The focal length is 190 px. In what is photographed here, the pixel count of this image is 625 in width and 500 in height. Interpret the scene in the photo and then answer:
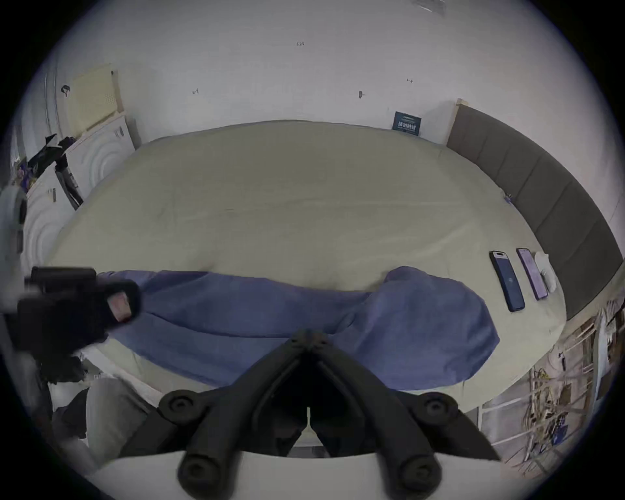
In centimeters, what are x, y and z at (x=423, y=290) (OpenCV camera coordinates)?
(12.8, 4.7, 18.7)

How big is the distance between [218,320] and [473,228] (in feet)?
1.769

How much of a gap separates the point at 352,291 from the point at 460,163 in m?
0.832

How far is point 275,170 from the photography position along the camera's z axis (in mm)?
434

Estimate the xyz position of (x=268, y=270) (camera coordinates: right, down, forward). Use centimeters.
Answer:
(-6.3, 2.9, 25.7)

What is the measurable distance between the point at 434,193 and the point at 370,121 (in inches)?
29.62

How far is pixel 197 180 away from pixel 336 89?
87.7 cm

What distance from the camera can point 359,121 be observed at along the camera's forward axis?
877mm

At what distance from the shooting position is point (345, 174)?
43.1 cm

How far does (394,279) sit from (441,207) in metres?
0.302

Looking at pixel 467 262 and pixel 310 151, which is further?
pixel 310 151

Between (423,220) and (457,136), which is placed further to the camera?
(457,136)

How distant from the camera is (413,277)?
0.204 meters

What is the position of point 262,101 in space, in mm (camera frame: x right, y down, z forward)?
(-280, -836, 794)

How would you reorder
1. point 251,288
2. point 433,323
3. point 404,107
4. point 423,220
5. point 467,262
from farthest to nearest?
point 404,107
point 423,220
point 467,262
point 251,288
point 433,323

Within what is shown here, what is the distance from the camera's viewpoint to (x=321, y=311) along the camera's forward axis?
206 millimetres

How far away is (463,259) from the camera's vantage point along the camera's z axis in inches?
11.06

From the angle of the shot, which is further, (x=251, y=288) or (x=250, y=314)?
(x=251, y=288)

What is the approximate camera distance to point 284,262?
267 millimetres

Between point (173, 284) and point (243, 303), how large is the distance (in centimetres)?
11.4

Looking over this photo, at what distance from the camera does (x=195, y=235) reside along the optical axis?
29.2 centimetres

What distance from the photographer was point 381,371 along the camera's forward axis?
14.7cm

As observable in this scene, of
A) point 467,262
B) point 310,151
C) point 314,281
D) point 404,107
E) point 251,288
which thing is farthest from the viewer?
point 404,107
